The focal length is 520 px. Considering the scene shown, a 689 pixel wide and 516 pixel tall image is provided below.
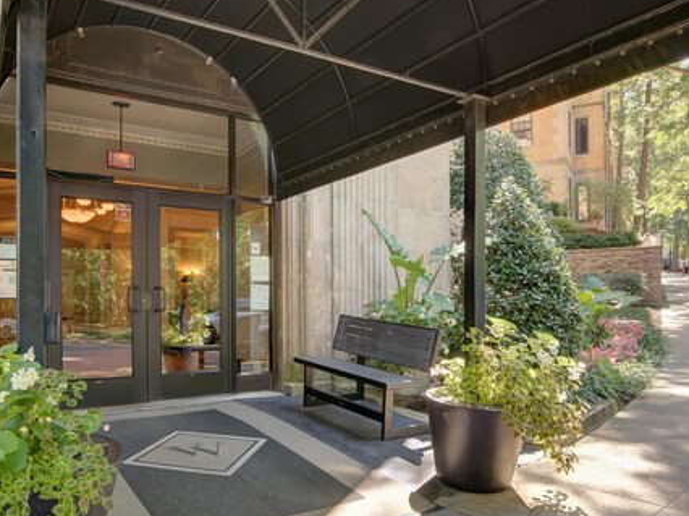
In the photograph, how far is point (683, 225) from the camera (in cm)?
5353

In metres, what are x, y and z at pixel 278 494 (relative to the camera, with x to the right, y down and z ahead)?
(-0.50, 1.77, 3.87)

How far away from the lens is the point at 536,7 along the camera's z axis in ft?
13.9

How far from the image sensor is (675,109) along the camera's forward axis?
20.7m

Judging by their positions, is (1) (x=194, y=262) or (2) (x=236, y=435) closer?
(2) (x=236, y=435)

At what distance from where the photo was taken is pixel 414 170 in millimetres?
9305

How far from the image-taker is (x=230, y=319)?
23.8 feet

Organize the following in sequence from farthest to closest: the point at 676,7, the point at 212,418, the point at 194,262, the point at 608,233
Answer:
the point at 608,233 → the point at 194,262 → the point at 212,418 → the point at 676,7

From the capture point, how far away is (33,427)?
2.29 meters

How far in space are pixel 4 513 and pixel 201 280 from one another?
16.6 ft

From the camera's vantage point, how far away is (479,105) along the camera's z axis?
4.84 m

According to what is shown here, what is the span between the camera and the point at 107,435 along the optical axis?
5.14 metres

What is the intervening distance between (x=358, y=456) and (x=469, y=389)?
1.38 meters

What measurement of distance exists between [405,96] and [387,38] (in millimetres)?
631

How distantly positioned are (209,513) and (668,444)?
14.6 feet

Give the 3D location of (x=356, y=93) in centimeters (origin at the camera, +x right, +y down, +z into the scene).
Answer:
(12, -181, 571)

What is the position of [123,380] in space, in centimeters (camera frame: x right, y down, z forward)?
(-280, 155, 643)

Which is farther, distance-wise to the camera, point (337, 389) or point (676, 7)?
point (337, 389)

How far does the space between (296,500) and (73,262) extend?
14.1 feet

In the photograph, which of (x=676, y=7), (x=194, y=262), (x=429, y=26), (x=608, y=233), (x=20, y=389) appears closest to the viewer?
(x=20, y=389)

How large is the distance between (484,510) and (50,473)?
2811 millimetres

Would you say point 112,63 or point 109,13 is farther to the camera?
point 112,63

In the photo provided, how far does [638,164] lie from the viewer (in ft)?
127
